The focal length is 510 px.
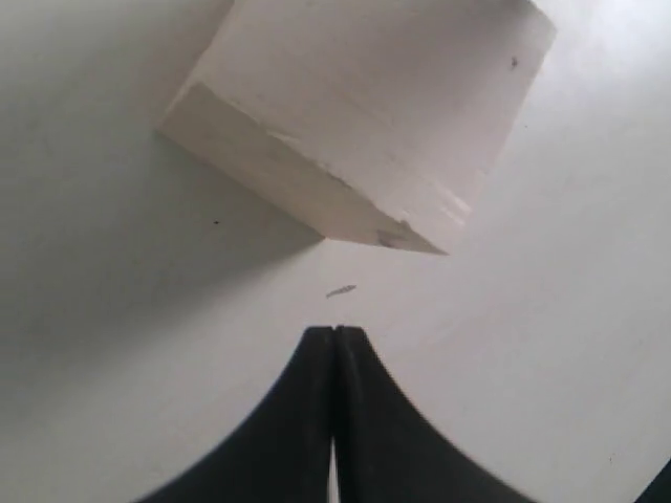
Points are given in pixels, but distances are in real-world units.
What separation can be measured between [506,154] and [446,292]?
74 mm

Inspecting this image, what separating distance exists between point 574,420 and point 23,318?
10.41 inches

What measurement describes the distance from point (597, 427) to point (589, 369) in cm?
3.4

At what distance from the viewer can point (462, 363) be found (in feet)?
0.804

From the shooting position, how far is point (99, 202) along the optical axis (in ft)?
0.573

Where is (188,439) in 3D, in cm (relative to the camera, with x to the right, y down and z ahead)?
(-5.3, 7.7, 19.0)

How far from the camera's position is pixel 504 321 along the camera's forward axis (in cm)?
25.5

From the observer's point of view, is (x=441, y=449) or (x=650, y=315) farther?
(x=650, y=315)

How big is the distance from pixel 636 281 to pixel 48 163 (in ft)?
0.979

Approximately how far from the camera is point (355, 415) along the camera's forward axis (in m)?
0.080

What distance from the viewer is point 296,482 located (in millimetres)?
61

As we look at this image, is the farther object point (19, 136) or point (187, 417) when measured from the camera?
point (187, 417)

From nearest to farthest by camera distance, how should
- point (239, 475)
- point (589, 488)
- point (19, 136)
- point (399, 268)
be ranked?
point (239, 475), point (19, 136), point (399, 268), point (589, 488)

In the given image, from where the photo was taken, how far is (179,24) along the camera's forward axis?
0.603 feet

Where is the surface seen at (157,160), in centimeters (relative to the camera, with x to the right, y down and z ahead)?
(-6.2, -2.4, 18.2)

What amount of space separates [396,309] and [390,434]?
6.10 inches

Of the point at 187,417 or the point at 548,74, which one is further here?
the point at 548,74

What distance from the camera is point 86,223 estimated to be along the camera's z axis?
0.173 m

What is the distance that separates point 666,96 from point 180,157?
0.278m

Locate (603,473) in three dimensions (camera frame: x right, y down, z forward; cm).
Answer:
(15.0, 13.7, 29.1)

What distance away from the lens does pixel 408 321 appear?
0.231 metres

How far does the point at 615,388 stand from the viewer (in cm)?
29.2

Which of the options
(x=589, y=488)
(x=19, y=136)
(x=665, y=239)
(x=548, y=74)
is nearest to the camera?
(x=19, y=136)
